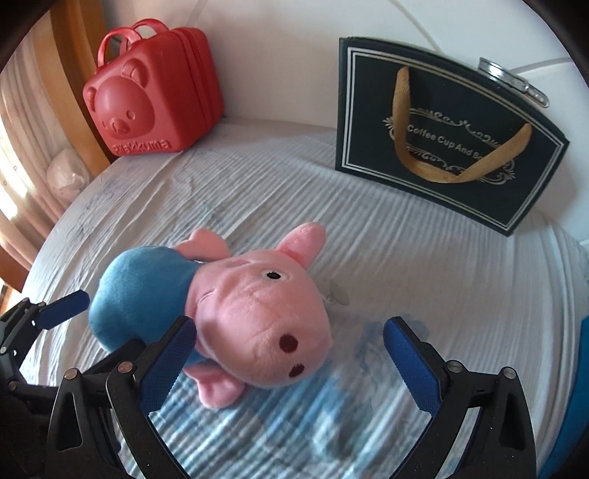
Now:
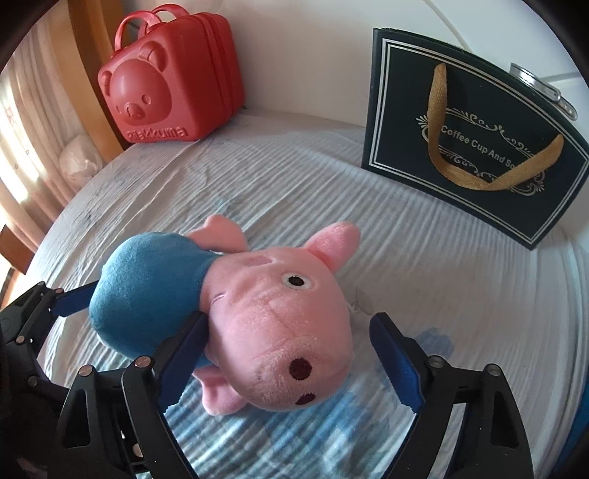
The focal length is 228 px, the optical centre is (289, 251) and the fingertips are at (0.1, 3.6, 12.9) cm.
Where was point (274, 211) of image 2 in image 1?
[255, 215]
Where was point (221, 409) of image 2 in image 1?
[218, 402]
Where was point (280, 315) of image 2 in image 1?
[265, 302]
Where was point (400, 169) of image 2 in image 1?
[372, 169]
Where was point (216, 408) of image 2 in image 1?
[213, 401]
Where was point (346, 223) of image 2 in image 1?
[312, 224]
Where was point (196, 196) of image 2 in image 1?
[182, 205]
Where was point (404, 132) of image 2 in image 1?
[373, 134]
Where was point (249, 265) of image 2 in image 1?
[232, 266]
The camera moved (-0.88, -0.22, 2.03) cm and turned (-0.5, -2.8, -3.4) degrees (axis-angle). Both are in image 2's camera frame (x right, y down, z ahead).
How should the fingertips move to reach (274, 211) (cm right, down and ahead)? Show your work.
Same point in image 1: (255, 215)
Lens distortion: small
Without the rotation = (255, 215) rotated by (0.5, 2.8, 3.4) degrees = (269, 212)
Shift in x = 269 - 274 = -5 px, too small to triangulate
Depth by eye: about 24.0 cm
Right of the camera = (x - centre x) * depth / focal length = (274 - 289) * 24.0 / 228 = -1.6 cm
Down from the camera = (y - centre y) * depth / focal length = (211 - 251) * 24.0 / 228 = -4.2 cm
Offset = (right, down, depth) - fingertips = (-1.6, -4.2, 24.0) - (0.1, 3.6, 12.9) = (-1.7, -7.8, 11.1) cm
Would closing now pinch that exact spot? no
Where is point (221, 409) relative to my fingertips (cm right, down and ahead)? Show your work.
Same point in image 1: (218, 402)
Lens distortion: too large to triangulate
Depth by eye: about 13.4 cm
Right of the camera: about -5.1 cm
Down from the camera: about 11.7 cm
Offset = (right, down, depth) - fingertips = (-5.1, 11.7, 13.4) - (0.1, 3.6, 12.9) = (-5.2, 8.1, 0.5) cm
Would closing now pinch that exact spot? no
